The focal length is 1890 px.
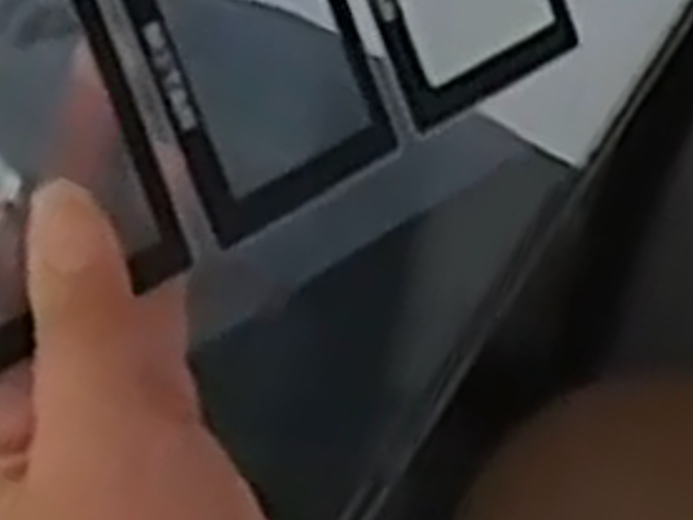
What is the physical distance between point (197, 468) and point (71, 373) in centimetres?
3.7

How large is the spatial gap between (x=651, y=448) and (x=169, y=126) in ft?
1.756

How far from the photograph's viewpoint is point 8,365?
41.3cm

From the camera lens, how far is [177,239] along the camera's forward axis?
17.23 inches

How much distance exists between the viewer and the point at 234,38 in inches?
26.44

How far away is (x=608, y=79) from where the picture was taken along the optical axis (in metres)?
0.664

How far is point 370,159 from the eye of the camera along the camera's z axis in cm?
47.3

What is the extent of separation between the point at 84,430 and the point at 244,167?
0.269m

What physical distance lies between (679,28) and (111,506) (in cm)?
34.5

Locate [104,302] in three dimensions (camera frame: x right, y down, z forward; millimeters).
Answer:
(-53, 9, 413)

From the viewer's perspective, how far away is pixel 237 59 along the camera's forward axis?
67.0 cm

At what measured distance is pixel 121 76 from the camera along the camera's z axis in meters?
0.429

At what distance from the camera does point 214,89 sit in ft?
2.190

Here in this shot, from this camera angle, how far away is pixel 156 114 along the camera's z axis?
17.02 inches

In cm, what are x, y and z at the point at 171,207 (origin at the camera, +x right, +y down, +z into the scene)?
(-4.0, -1.2, 43.6)

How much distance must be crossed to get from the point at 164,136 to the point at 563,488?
0.523m

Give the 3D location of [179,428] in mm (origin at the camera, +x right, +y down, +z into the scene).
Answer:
(-37, 37, 418)
